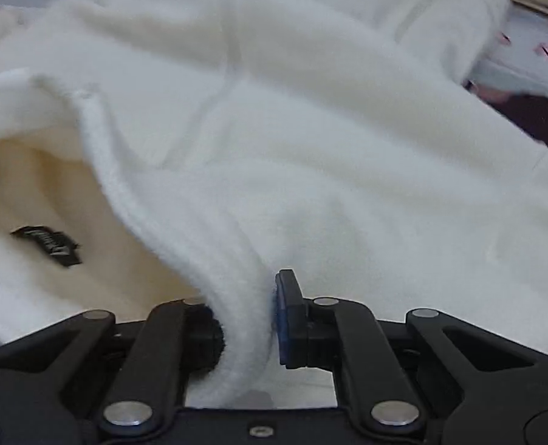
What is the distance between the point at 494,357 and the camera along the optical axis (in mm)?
79

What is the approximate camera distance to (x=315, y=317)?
0.350 feet

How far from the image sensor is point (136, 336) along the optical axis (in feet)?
0.292

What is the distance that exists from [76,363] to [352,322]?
0.183ft

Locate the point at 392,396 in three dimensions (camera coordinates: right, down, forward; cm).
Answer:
(1.8, 2.7, 6.5)

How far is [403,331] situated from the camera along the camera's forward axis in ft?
0.306

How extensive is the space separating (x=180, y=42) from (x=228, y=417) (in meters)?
0.419

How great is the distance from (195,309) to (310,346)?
2.9 cm

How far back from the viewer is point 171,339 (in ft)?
0.277

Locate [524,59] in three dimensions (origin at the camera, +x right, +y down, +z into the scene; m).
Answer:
(0.301, -0.189, 0.460)

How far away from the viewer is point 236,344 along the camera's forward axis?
0.347ft

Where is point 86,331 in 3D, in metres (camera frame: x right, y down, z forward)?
(-0.037, 0.022, 0.084)

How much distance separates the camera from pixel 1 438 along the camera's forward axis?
49 mm

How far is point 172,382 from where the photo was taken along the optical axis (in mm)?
69

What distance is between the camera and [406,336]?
9.1 centimetres
